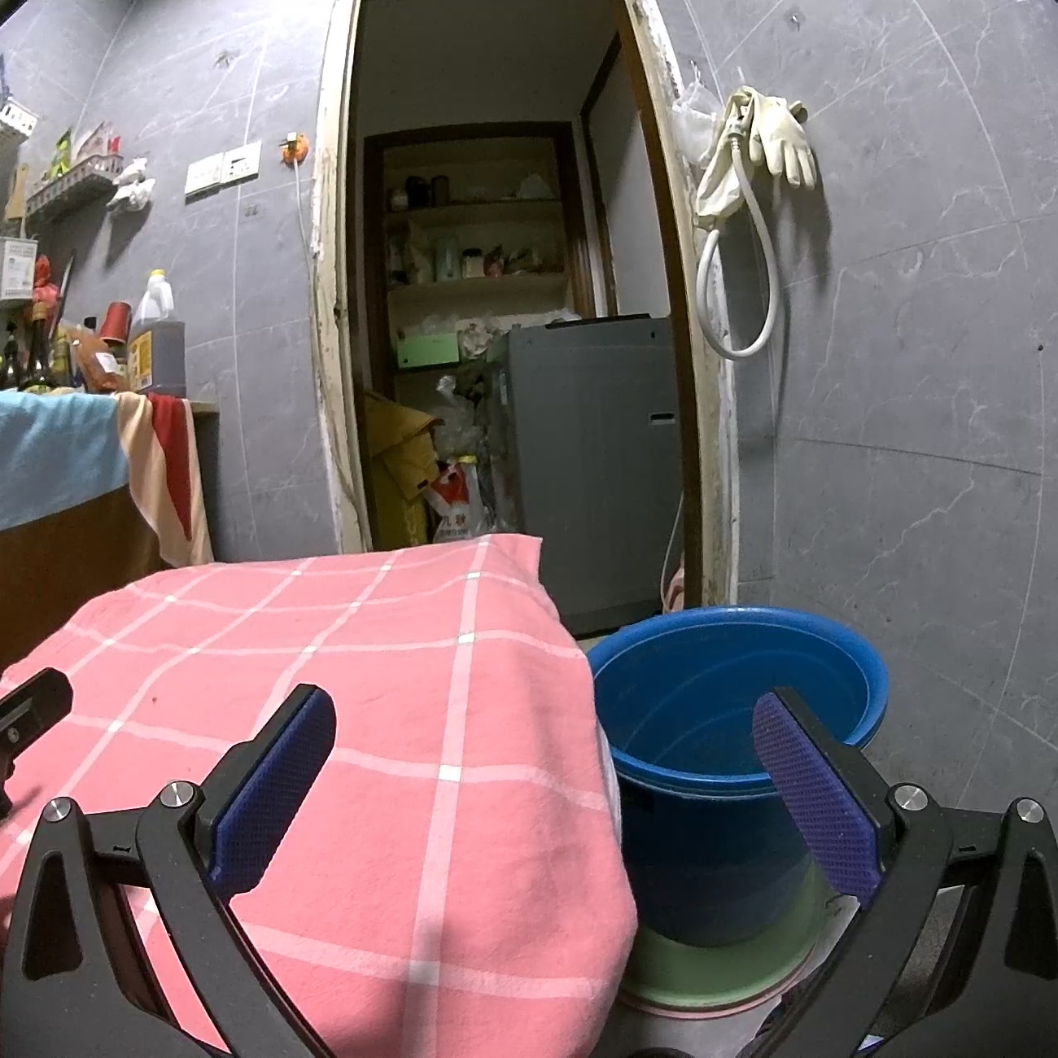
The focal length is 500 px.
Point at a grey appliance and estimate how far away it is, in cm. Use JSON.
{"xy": [585, 395], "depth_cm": 122.3}
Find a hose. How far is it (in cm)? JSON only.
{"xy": [712, 240], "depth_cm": 70.2}
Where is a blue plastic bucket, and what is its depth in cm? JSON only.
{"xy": [716, 857], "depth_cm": 29.3}
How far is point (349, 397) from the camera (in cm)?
83.7
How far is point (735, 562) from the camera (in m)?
0.972
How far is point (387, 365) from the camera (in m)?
1.906
